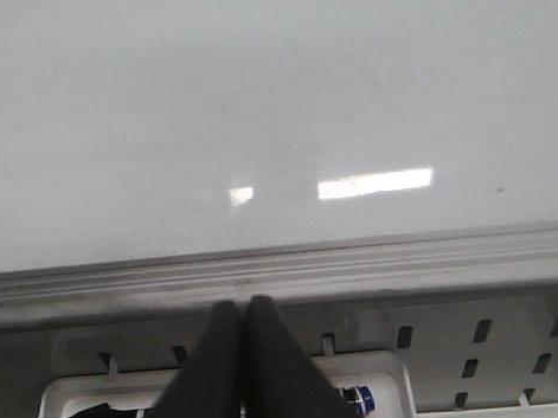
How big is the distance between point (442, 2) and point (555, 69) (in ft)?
0.132

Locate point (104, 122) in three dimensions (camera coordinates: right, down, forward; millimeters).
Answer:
(-58, -29, 189)

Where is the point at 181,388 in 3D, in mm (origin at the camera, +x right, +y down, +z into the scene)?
(-14, 25, 81)

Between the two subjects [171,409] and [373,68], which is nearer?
[171,409]

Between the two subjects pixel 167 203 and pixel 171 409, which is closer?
pixel 171 409

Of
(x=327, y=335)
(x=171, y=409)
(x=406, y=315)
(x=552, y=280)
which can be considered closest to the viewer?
(x=171, y=409)

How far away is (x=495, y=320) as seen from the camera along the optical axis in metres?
0.297

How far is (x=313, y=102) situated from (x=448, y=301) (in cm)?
8.1

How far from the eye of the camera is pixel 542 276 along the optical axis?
0.184 m

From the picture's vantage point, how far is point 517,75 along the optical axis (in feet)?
0.608

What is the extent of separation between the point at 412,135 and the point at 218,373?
123mm

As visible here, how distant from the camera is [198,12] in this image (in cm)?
18.6

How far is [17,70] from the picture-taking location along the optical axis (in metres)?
0.188

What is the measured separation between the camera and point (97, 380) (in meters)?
0.328

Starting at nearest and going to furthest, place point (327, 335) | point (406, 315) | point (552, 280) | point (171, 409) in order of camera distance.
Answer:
1. point (171, 409)
2. point (552, 280)
3. point (406, 315)
4. point (327, 335)

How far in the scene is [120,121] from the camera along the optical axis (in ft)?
0.621

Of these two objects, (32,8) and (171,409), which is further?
(32,8)

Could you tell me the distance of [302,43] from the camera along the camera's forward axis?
0.186m

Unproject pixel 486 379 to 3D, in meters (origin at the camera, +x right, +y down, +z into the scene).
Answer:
(0.119, 0.098, 0.349)

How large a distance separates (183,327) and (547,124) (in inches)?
5.39

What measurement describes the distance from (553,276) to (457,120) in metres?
0.055

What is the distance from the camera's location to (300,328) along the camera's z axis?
0.303 metres
